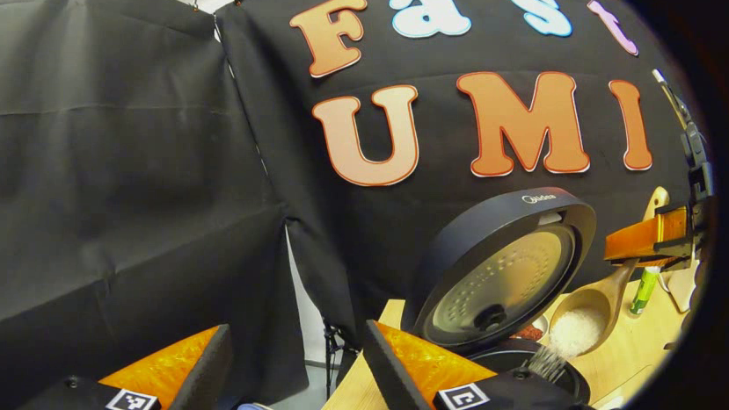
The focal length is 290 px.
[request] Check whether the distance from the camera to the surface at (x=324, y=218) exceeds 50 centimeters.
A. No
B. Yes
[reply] B
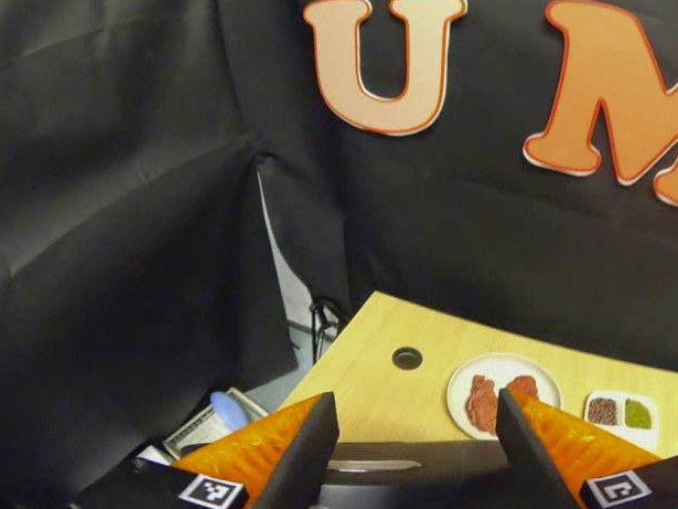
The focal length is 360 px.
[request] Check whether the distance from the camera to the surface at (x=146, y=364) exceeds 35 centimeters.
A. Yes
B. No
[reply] A
